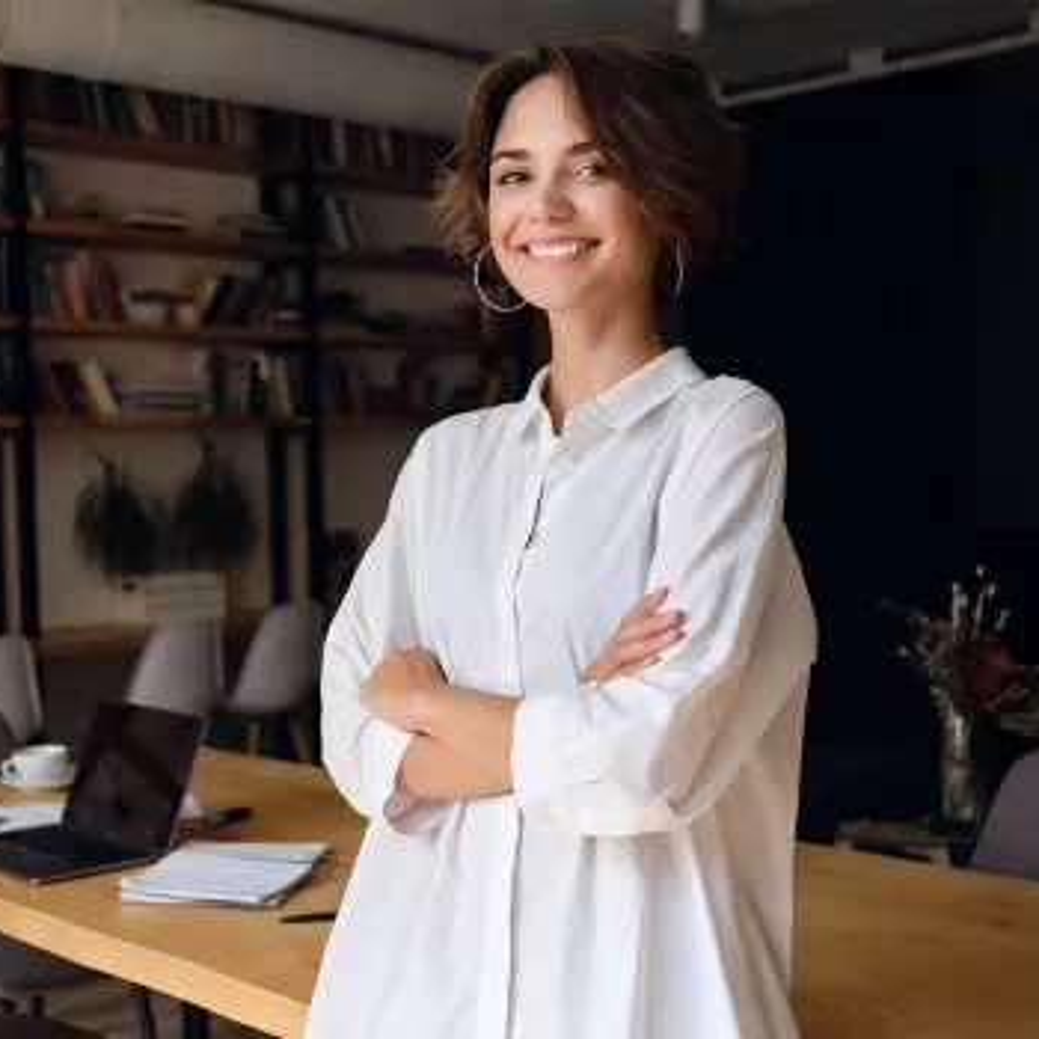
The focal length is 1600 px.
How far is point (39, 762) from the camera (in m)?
2.881
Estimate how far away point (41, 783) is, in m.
2.875
